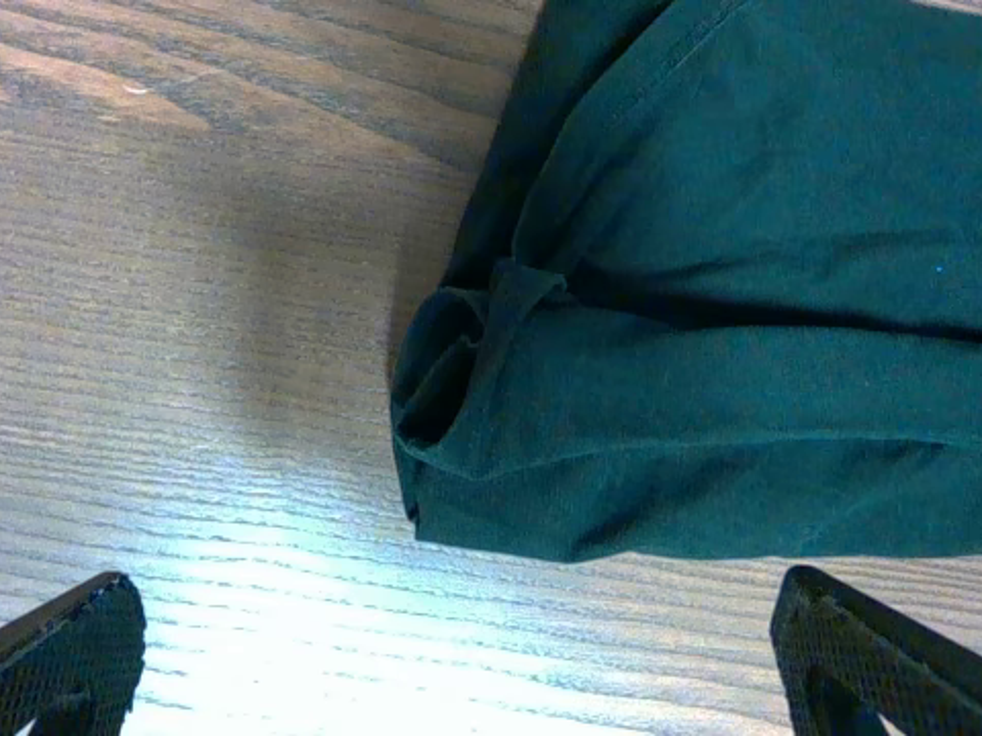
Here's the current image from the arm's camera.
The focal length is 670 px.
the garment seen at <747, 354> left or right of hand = right
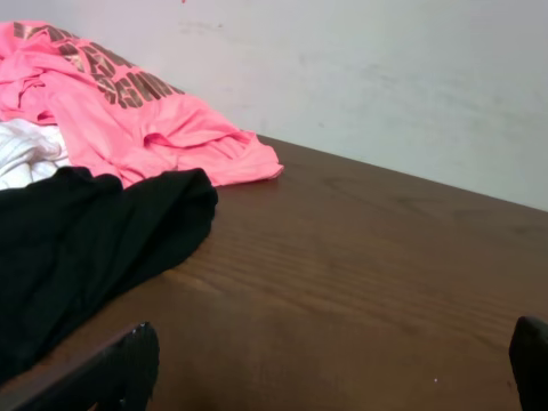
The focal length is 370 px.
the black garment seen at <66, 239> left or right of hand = left
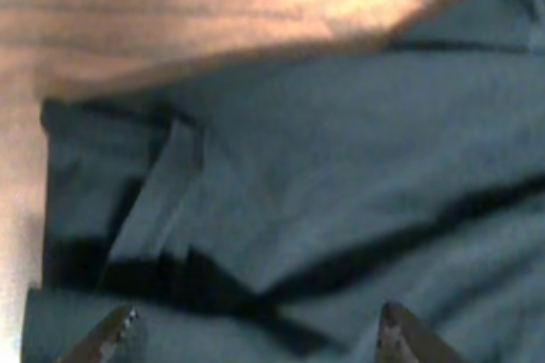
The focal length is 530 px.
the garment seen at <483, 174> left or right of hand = right
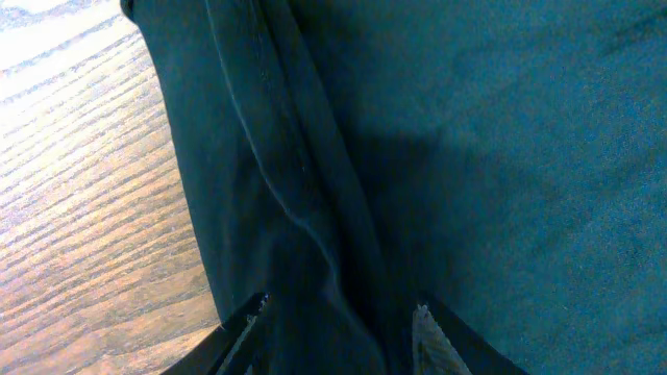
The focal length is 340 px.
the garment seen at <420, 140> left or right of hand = right
